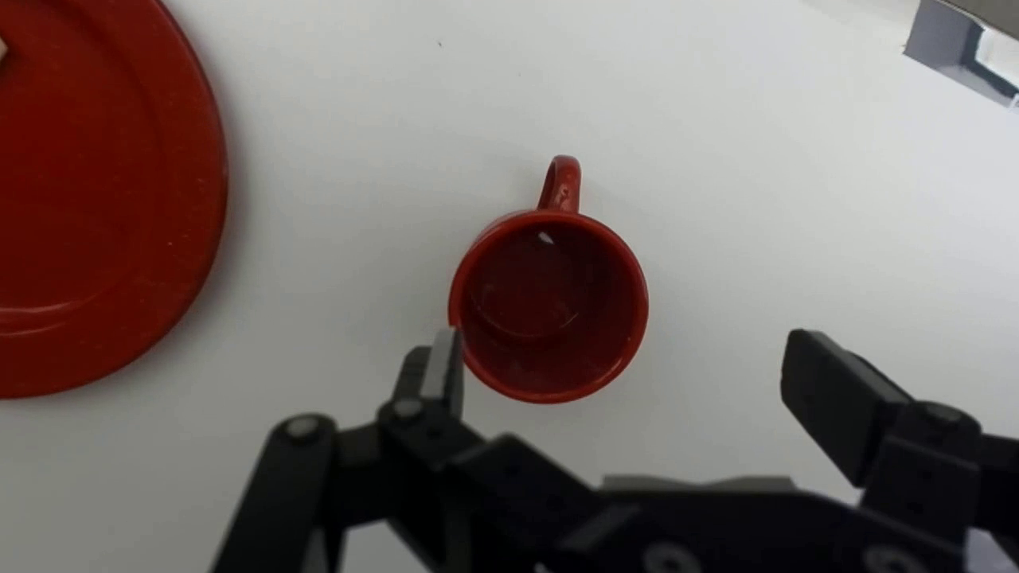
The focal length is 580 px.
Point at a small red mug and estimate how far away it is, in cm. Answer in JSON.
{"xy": [550, 289], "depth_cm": 34.5}
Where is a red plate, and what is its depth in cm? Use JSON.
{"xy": [111, 134], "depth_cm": 31.4}
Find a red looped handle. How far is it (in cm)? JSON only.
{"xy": [560, 193], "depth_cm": 27.1}
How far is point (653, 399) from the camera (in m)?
0.370
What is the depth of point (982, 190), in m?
0.354
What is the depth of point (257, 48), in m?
0.312
